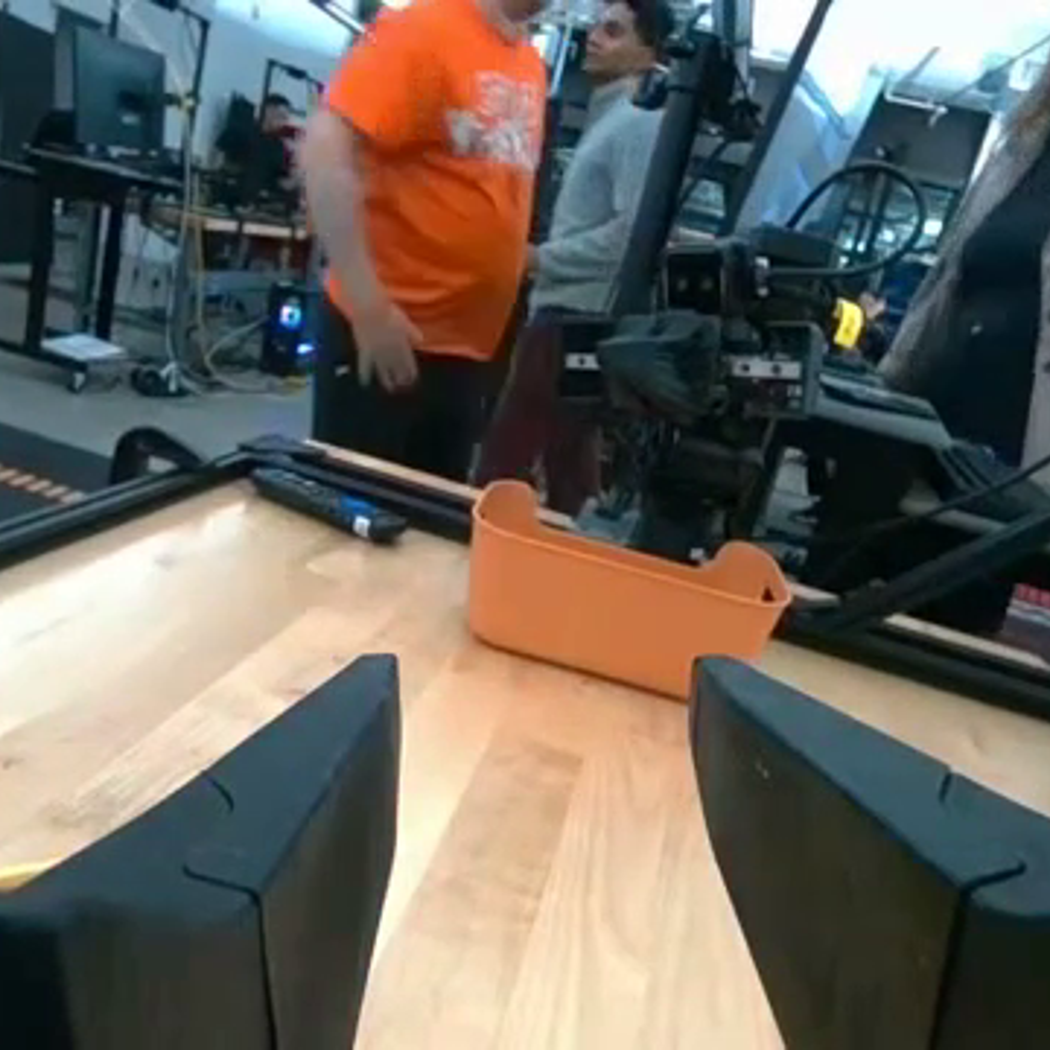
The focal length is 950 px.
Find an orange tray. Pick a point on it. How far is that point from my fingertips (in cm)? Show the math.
Where the fingertips would meet: pixel (565, 700), depth ≈ 11.0 cm
Orange tray: pixel (581, 602), depth ≈ 59.7 cm
Ahead = object depth - fingertip depth = 59.7 - 11.0 = 48.7 cm
Right of the fingertips ≈ 5.5 cm
Down from the fingertips ≈ 2.3 cm
Straight-line distance = sqrt(ahead^2 + right^2 + down^2) = sqrt(48.7^2 + 5.5^2 + 2.3^2) = 49.1 cm
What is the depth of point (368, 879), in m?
0.087
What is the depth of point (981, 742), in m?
0.657
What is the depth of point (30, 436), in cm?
330.6
